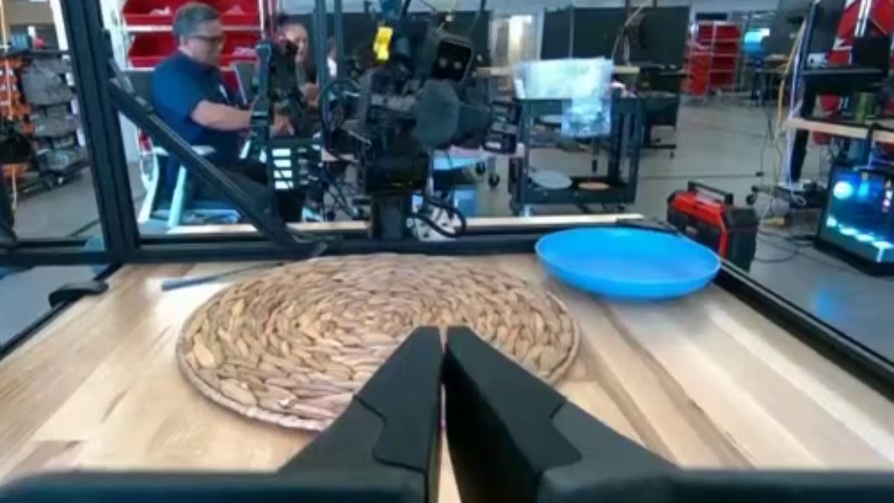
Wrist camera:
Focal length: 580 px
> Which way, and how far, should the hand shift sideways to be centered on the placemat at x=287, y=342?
Left: 0.104 metres
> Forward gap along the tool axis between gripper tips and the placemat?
Approx. 0.358 metres
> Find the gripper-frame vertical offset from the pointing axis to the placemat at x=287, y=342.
Down: 0.195 metres
